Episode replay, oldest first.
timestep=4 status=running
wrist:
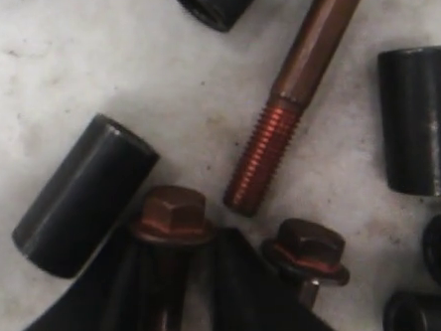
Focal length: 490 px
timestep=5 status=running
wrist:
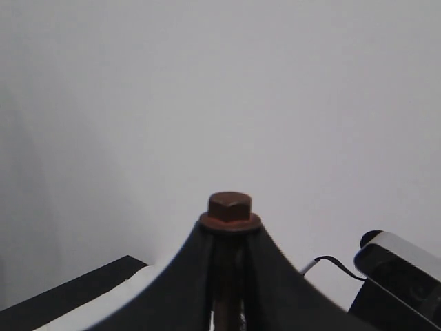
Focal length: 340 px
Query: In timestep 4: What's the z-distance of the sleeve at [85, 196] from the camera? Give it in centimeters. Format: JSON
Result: {"value_cm": 10.0}
